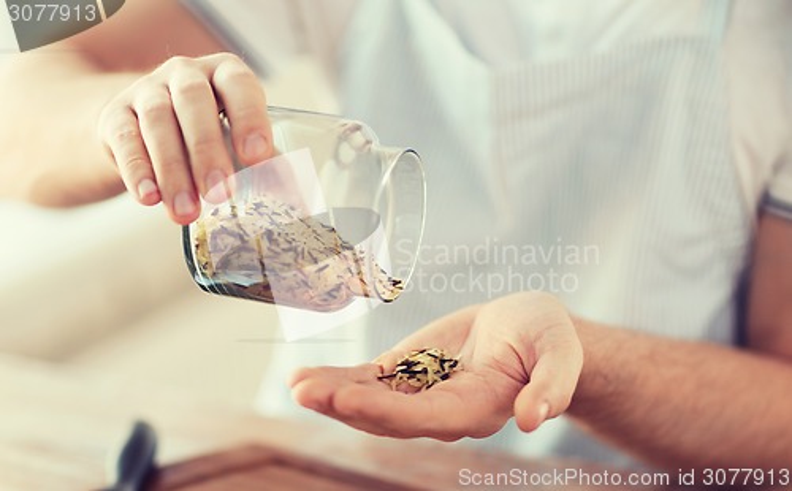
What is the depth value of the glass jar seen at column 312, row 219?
It's 79.1 cm away.
